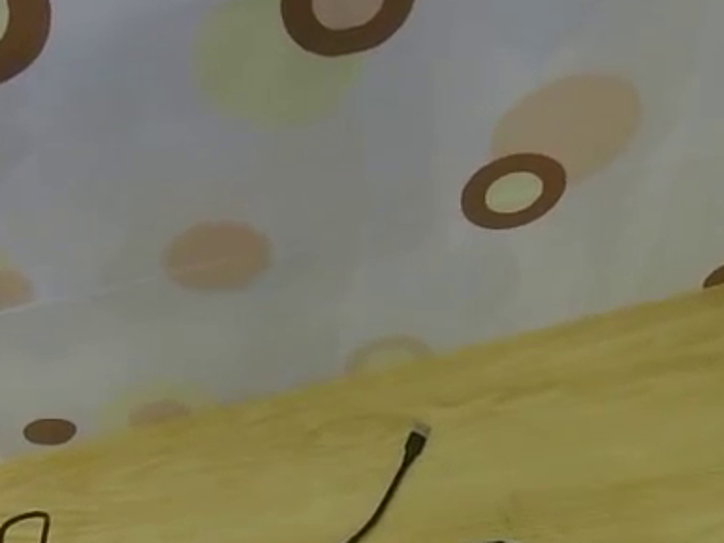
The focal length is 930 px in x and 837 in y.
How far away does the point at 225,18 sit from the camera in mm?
514

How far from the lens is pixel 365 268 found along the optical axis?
0.694 m

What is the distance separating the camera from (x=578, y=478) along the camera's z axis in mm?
688

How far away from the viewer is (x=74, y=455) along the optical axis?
763 mm

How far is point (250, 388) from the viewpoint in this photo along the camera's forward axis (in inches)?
30.37

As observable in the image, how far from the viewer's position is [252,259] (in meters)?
0.655

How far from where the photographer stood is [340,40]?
0.540 meters

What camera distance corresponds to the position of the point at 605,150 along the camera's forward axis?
0.665 m

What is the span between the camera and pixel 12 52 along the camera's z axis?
0.493 m
